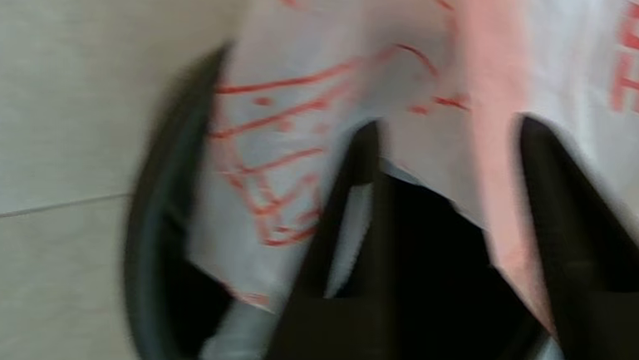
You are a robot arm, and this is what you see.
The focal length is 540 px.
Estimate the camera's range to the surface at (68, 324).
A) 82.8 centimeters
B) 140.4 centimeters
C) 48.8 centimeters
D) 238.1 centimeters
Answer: C) 48.8 centimeters
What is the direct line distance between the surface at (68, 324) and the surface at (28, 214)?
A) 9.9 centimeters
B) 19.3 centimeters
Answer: A) 9.9 centimeters
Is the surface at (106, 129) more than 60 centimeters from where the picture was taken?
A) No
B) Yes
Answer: A) No
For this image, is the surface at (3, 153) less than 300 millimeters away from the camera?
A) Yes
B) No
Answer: B) No
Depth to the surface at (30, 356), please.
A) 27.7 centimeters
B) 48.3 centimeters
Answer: B) 48.3 centimeters
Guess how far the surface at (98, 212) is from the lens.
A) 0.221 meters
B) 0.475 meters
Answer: B) 0.475 meters
